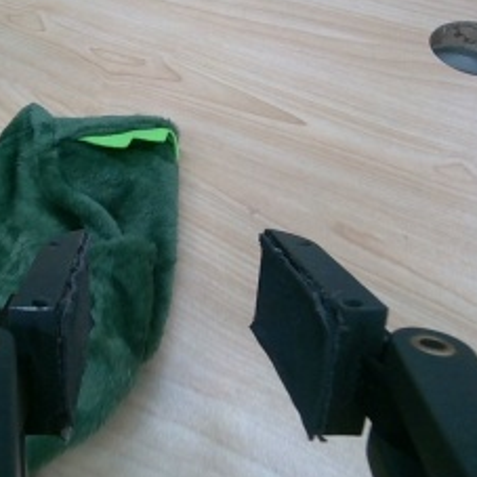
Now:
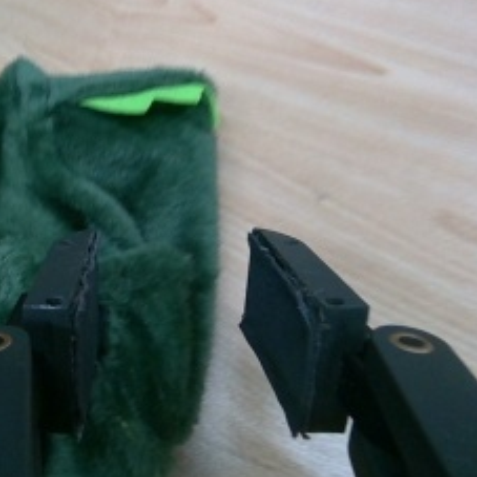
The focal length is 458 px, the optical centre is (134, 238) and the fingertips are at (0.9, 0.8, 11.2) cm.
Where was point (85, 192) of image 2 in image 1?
[82, 201]
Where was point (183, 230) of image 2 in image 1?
[152, 230]
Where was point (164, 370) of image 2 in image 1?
[135, 311]
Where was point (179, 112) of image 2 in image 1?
[151, 147]
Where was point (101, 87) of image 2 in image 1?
[95, 127]
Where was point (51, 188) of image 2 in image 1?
[57, 198]
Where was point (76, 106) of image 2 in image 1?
[76, 140]
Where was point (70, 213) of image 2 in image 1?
[70, 217]
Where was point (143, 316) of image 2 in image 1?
[121, 280]
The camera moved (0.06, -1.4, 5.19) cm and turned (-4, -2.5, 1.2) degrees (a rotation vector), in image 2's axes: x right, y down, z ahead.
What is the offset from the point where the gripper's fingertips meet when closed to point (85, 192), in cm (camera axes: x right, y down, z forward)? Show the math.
Same point in image 1: (82, 201)
Lens distortion: small
Corrected for the turn = (82, 201) rotated by (4, 2.5, -1.2) degrees = (101, 170)
Disparity in y = 170 − 192 = -22 px
Pixels from centre = 170 − 238 = -68 px
Depth = (focal length × move down − pixels from centre × move ahead) ÷ disparity = (458 × (-1.4) − (-68) × 5.19) ÷ (-22) = (-641.2 − (-352.92)) ÷ (-22) = -288.28 ÷ (-22) = 13.1 cm
Right of the camera = (x − centre x) × depth ÷ focal length = (85 − 134) × 13.1 ÷ 458 = -1.4 cm
Down from the camera = (y − centre y) × depth ÷ focal length = (192 − 238) × 13.1 ÷ 458 = -1.3 cm
Offset = (right, down, depth) − fingertips = (-1.4, -1.3, 13.1) − (0.9, 0.8, 11.2) = (-2.3, -2.1, 1.9) cm
Between the fingers? no
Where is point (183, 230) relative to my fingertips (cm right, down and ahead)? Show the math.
Same point in image 1: (152, 230)
Lens distortion: small
Corrected for the turn = (152, 230) rotated by (4, 2.5, -1.2) degrees = (172, 197)
Disparity in y = 197 − 230 = -33 px
Pixels from centre = 197 − 238 = -41 px
Depth = (focal length × move down − pixels from centre × move ahead) ÷ disparity = (458 × (-1.4) − (-41) × 5.19) ÷ (-33) = (-641.2 − (-212.79)) ÷ (-33) = -428.41 ÷ (-33) = 13.0 cm
Right of the camera = (x − centre x) × depth ÷ focal length = (183 − 134) × 13.0 ÷ 458 = 1.4 cm
Down from the camera = (y − centre y) × depth ÷ focal length = (230 − 238) × 13.0 ÷ 458 = -0.2 cm
Offset = (right, down, depth) − fingertips = (1.4, -0.2, 13.0) − (0.9, 0.8, 11.2) = (0.5, -1.0, 1.8) cm
Between the fingers? no
